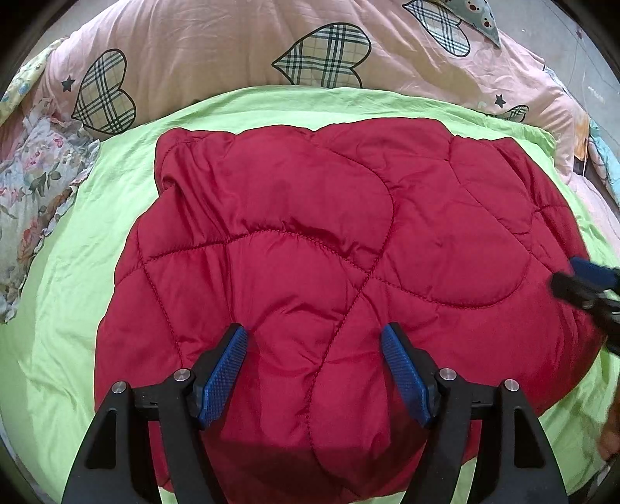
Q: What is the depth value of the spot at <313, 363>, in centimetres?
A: 10.9 centimeters
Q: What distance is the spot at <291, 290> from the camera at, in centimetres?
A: 12.6 centimeters
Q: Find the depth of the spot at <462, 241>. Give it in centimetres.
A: 13.5 centimeters
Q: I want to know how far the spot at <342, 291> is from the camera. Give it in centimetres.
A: 12.7 centimeters
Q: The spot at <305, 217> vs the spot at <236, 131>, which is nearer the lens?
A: the spot at <305, 217>
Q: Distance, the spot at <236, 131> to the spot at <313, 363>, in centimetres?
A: 36.5 centimeters
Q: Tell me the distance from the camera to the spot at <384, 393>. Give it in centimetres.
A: 9.9 centimeters
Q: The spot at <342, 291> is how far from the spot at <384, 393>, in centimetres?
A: 5.8 centimeters
